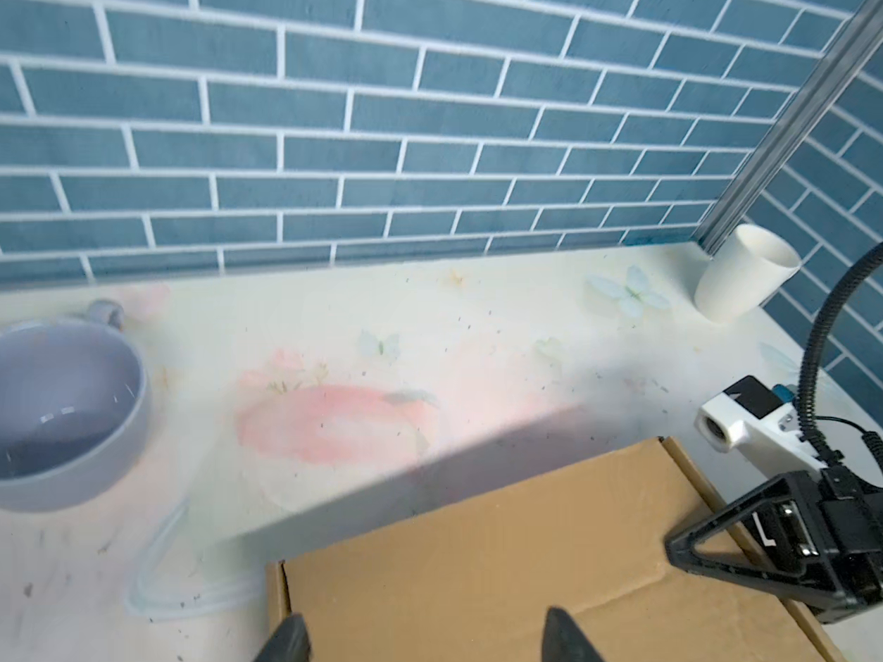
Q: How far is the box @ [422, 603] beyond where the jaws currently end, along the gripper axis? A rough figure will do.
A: 4 inches.
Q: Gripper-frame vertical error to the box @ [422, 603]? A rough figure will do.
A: Down 6 inches.
